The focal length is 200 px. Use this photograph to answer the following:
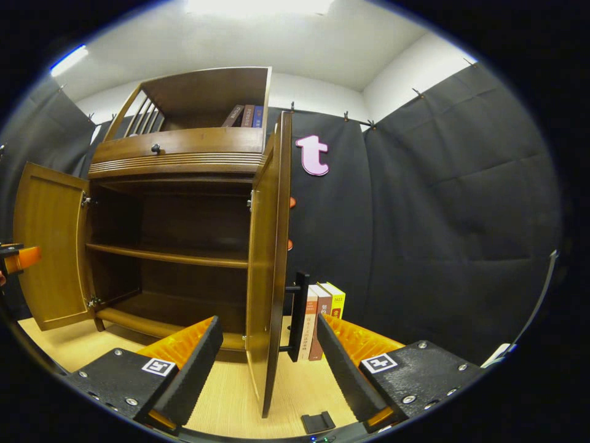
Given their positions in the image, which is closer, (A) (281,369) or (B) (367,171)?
(A) (281,369)

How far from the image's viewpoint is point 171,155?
0.428m

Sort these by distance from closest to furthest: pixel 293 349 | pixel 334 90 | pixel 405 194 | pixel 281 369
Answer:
1. pixel 293 349
2. pixel 281 369
3. pixel 405 194
4. pixel 334 90

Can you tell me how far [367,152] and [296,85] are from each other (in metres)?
1.396

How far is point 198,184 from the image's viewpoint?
512 mm

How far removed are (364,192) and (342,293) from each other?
0.784m

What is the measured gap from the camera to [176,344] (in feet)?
0.267

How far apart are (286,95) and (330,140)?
3.611ft

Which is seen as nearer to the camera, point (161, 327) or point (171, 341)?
point (171, 341)

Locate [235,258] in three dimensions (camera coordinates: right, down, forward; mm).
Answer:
(-164, 116, 522)

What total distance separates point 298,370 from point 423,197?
3.146 ft

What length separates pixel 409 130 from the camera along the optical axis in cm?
87.3

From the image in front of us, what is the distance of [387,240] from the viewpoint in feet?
3.283

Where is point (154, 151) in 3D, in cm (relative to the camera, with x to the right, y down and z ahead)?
(-37.3, -22.5, 40.4)

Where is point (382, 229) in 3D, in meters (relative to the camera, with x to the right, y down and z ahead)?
(0.501, 0.050, 1.044)

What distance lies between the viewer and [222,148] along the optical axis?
0.452m

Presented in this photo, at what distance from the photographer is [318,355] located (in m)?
0.509

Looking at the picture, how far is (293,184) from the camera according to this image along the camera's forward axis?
41.67 inches

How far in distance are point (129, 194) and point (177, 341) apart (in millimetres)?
835

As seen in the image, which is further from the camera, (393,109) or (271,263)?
(393,109)

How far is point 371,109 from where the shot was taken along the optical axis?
5.856 ft

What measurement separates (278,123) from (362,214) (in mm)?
998

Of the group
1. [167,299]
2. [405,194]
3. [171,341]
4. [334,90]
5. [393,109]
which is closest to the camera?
[171,341]
